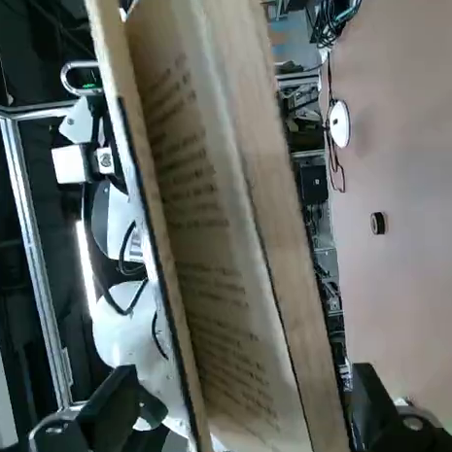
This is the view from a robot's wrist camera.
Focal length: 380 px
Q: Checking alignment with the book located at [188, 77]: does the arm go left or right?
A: Left.
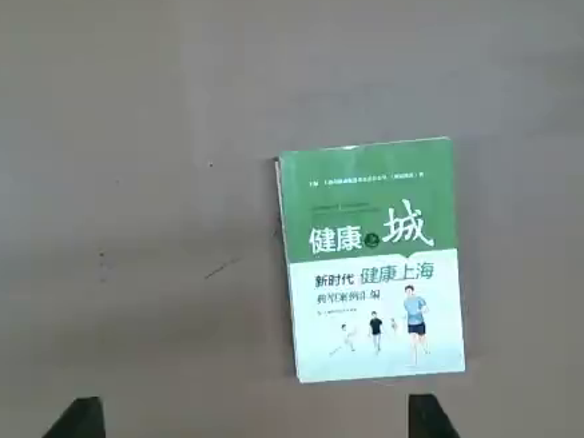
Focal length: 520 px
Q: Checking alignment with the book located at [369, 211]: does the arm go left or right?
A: Right.
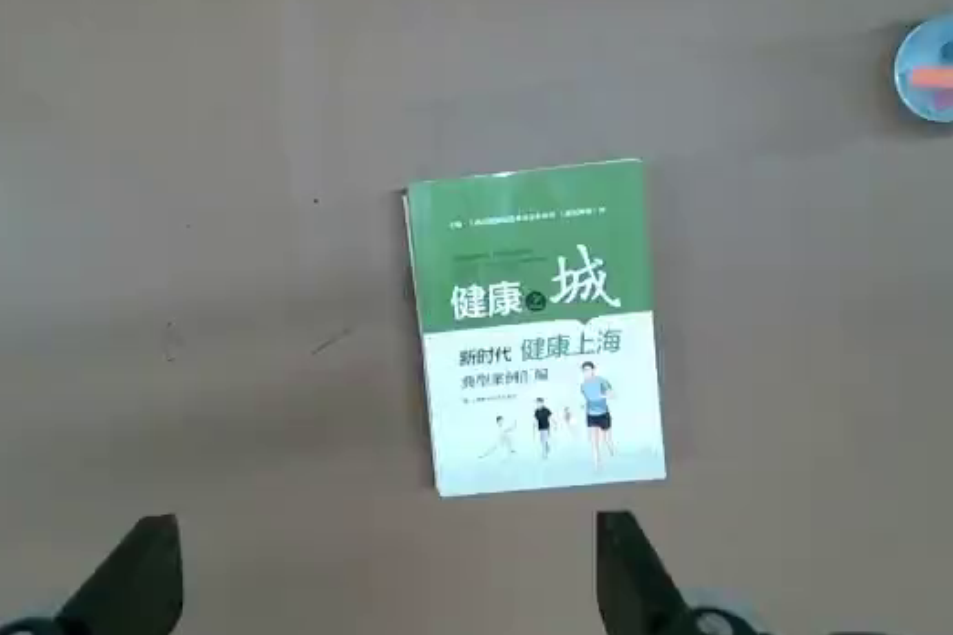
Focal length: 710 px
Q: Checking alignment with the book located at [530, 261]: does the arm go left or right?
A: Right.
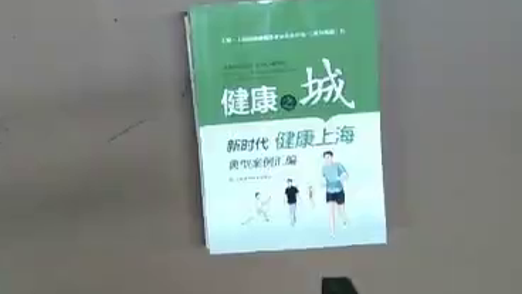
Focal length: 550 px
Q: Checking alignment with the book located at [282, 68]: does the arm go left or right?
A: Right.
